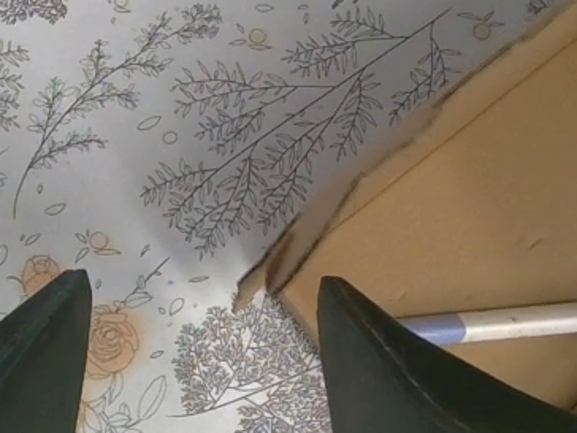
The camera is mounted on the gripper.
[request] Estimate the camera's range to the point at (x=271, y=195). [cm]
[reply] Around 30.6 cm.
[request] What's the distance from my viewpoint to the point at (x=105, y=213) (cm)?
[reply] Somewhere near 29.2 cm.
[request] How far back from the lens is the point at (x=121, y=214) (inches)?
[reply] Somewhere near 11.6 in.
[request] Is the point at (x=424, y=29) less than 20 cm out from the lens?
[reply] nope
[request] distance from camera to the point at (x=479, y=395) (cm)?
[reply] Depth: 8.6 cm.
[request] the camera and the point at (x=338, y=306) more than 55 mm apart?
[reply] yep
